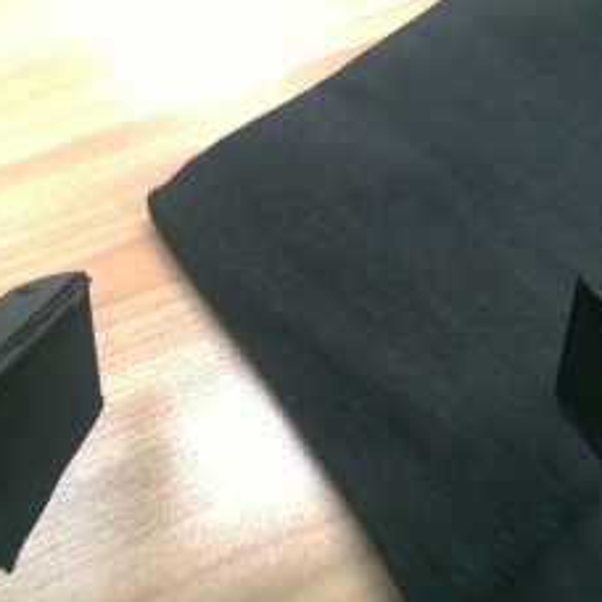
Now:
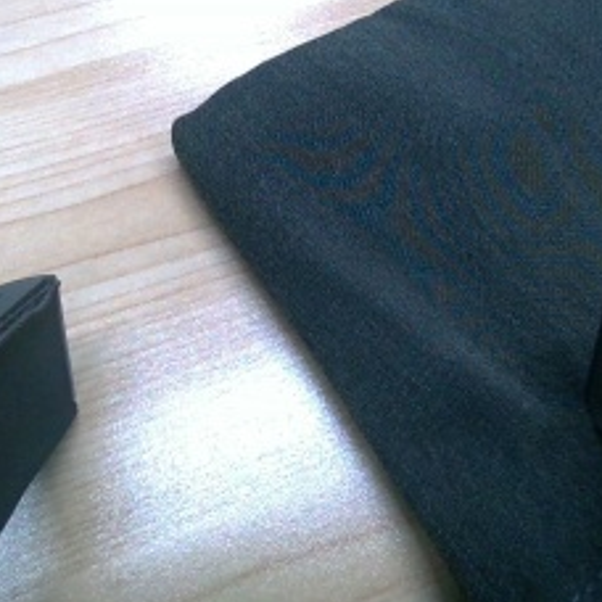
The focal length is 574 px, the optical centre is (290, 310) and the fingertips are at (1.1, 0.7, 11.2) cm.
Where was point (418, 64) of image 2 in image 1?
[349, 128]
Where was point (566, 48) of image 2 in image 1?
[474, 109]
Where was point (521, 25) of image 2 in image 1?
[435, 91]
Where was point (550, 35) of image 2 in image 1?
[460, 99]
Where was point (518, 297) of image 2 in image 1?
[438, 317]
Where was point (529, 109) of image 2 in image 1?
[443, 161]
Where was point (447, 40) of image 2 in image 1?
[373, 107]
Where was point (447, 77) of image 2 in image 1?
[373, 137]
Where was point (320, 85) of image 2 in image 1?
[270, 156]
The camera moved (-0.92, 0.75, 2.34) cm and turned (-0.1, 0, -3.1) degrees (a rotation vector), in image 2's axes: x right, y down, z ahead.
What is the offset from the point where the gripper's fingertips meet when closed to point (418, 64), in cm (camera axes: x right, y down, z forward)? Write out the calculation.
Match in image 1: (349, 128)
Lens distortion: small
With the camera's turn undone = (349, 128) rotated by (0.1, 0, 3.1) degrees = (359, 130)
Shift in y = 130 - 64 = 66 px
Pixels from centre = 130 - 310 = -180 px
Depth = (focal length * move down - pixels from centre * move ahead) / shift = (574 * 0.75 - (-180) * 2.34) / 66 = (430.5 - (-421.2)) / 66 = 851.7 / 66 = 12.9 cm
Right of the camera = (x - centre x) * depth / focal length = (418 - 290) * 12.9 / 574 = 2.9 cm
Down from the camera = (y - centre y) * depth / focal length = (64 - 310) * 12.9 / 574 = -5.5 cm
From the fingertips = (right, down, depth) - fingertips = (2.9, -5.5, 12.9) - (1.1, 0.7, 11.2) = (1.8, -6.2, 1.7) cm
Would the fingertips close on that exact spot? no
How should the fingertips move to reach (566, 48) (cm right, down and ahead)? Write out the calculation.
Match in image 1: (474, 109)
Lens distortion: small
With the camera's turn undone = (474, 109) rotated by (0.1, 0, 3.1) degrees = (485, 118)
Shift in x = 485 - 566 = -81 px
Pixels from centre = 485 - 290 = 195 px
Depth = (focal length * move right - pixels from centre * move ahead) / shift = (574 * (-0.92) - 195 * 2.34) / (-81) = (-528.08 - 456.3) / (-81) = -984.38 / (-81) = 12.2 cm
Right of the camera = (x - centre x) * depth / focal length = (566 - 290) * 12.2 / 574 = 5.9 cm
Down from the camera = (y - centre y) * depth / focal length = (48 - 310) * 12.2 / 574 = -5.6 cm
From the fingertips = (right, down, depth) - fingertips = (5.9, -5.6, 12.2) - (1.1, 0.7, 11.2) = (4.8, -6.3, 1.0) cm
Would the fingertips close on that exact spot? no
